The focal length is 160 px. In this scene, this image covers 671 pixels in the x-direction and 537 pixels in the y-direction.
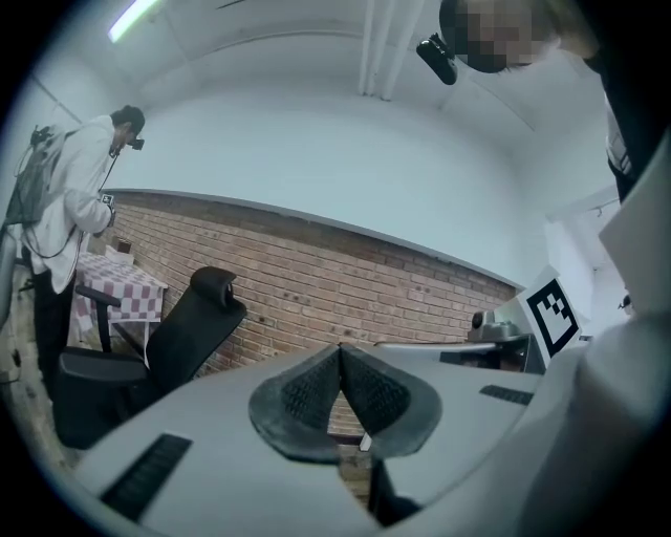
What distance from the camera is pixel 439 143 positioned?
3.207 ft

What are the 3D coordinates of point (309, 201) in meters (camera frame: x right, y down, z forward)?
(-0.152, -0.351, 0.829)

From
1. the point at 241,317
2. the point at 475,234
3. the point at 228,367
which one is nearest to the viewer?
the point at 241,317

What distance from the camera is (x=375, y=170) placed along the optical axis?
887 mm

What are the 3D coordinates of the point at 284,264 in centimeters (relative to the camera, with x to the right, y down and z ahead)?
(-30.9, -0.7, 90.2)

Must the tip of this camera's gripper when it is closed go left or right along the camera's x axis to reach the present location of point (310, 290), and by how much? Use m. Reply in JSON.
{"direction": "left", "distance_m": 0.161}

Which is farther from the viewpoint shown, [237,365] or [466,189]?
[466,189]

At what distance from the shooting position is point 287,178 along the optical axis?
84.1 cm

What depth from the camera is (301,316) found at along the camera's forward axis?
2.847 feet

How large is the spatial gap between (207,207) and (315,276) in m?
0.941

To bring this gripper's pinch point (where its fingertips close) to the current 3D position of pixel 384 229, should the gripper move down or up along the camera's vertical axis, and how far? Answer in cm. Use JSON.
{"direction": "up", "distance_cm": 25.4}

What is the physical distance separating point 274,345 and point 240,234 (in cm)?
71.1

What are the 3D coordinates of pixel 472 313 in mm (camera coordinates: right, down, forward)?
(985, 346, 937)

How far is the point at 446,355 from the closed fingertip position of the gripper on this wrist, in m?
0.078

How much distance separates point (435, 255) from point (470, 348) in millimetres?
969

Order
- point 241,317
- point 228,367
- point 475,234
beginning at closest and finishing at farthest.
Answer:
point 241,317 → point 228,367 → point 475,234

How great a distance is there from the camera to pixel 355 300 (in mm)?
901

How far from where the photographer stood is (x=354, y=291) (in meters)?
0.908

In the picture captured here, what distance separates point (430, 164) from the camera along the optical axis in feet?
3.056

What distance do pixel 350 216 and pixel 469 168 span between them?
116.0cm

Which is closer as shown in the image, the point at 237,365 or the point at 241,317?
the point at 241,317

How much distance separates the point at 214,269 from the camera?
0.714 metres

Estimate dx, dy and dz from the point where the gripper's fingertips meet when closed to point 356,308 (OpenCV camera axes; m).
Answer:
(0.103, 0.194, 0.784)

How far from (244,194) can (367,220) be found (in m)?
0.728

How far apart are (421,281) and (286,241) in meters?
0.876

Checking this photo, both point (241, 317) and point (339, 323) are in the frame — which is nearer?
point (241, 317)

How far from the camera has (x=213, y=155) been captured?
838mm
